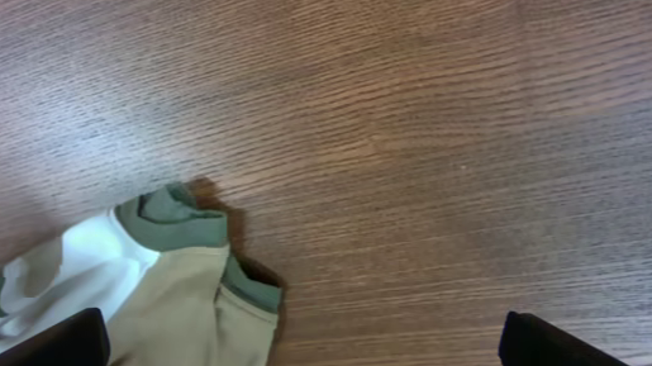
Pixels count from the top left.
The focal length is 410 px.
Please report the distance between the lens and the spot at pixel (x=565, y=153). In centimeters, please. Estimated at 19.0 cm.
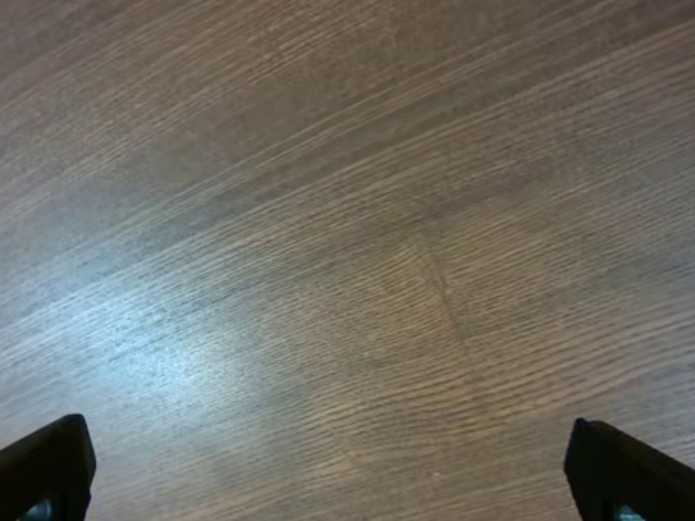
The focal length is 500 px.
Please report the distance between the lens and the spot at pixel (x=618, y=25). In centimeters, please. Estimated at 21.8 cm.
